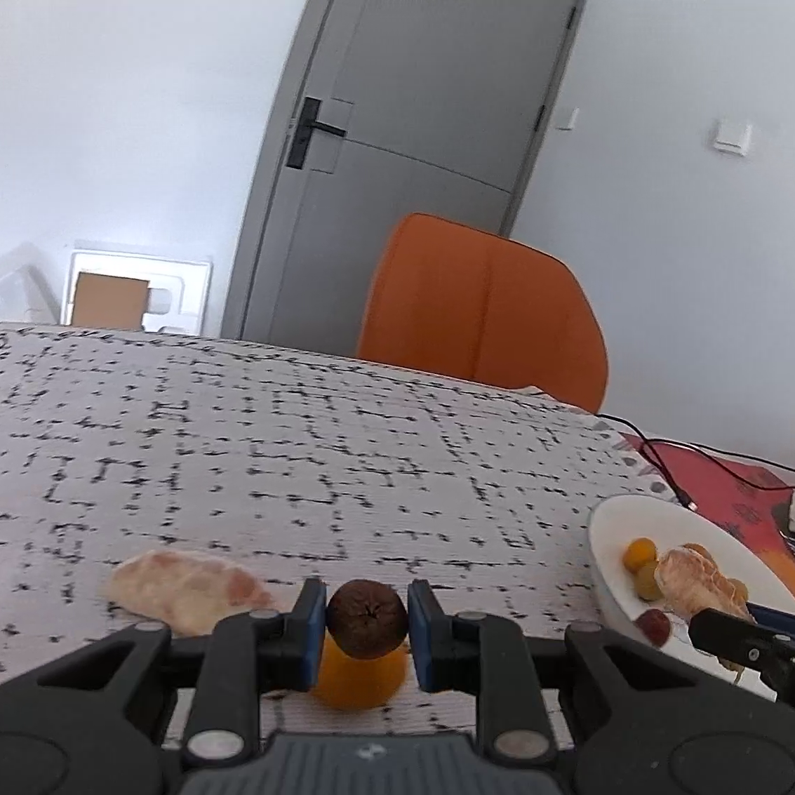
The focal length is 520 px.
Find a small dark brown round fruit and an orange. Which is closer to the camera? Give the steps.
Small dark brown round fruit: pixel (368, 625), depth ≈ 12.7 cm
Orange: pixel (349, 682), depth ≈ 17.8 cm
Comparison: 12.7 < 17.8
Closer to the camera: small dark brown round fruit
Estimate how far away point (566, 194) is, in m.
1.361
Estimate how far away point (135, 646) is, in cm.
8.4
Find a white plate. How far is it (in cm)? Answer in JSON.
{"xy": [626, 518], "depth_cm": 32.5}
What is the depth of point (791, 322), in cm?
70.6
